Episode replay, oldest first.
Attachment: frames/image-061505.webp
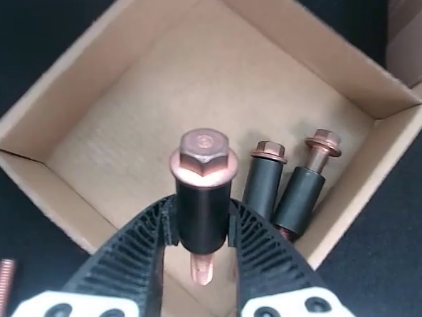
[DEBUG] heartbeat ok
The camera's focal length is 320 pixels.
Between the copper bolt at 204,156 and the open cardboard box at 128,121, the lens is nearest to the copper bolt.
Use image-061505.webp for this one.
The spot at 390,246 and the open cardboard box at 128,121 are 17.6 centimetres apart.
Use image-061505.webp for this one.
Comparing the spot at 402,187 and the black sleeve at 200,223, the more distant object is the spot at 402,187.
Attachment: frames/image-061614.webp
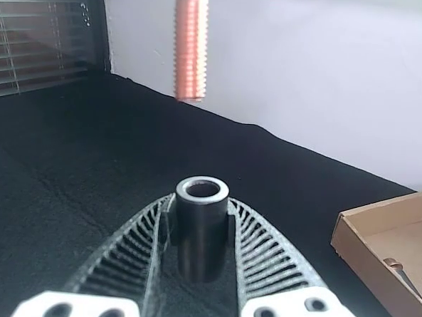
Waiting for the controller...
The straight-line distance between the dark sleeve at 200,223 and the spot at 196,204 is 0.8 centimetres.
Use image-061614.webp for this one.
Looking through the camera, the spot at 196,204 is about 11.6 centimetres away.
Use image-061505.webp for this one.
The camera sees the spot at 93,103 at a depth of 20.8 centimetres.
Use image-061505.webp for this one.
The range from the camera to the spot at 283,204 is 18.2 centimetres.
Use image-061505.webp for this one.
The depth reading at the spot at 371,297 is 18.9 centimetres.
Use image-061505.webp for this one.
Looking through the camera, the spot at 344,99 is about 20.5 centimetres away.
